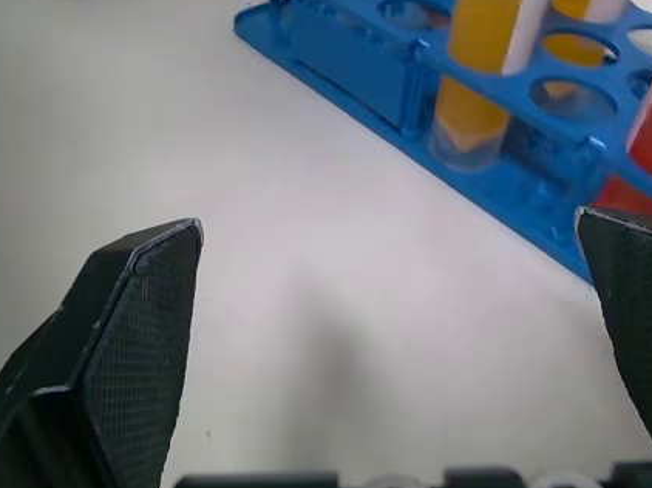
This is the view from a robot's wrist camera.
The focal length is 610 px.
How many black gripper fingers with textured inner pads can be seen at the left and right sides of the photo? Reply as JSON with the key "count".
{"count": 2}

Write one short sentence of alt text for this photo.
A robot gripper is poised over a pale surface near a blue rack holding colored tubes.

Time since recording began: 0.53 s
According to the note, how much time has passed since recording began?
0.53 s

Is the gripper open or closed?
Open

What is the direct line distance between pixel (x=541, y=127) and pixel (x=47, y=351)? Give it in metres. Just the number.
0.155

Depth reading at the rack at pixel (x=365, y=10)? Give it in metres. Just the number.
0.226

